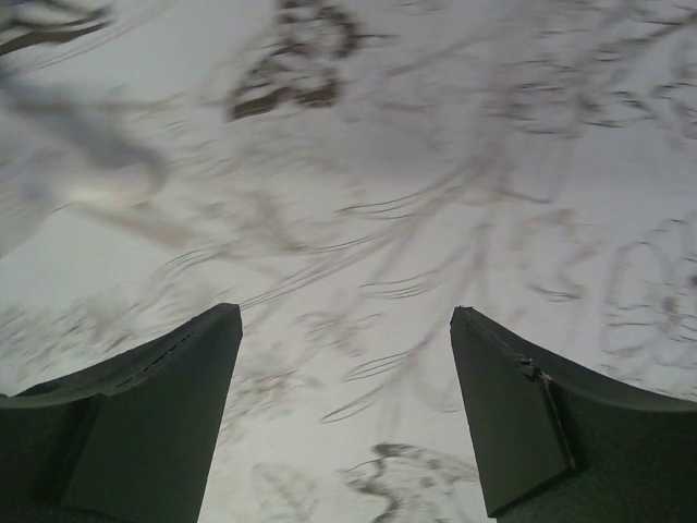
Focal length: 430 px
Input: How far back from the lens is the surface at (452, 283)? (in inches) Round it.
Output: That's 9 inches.
Input: Roughly how far is the surface at (159, 50) from the surface at (492, 356) in the actual scene? (in inches) Round it.
Output: Straight line: 9 inches.
Input: I need to know: is the surface at (216, 171) nearer the camera than the surface at (492, 356) is? Answer yes or no.
Output: no
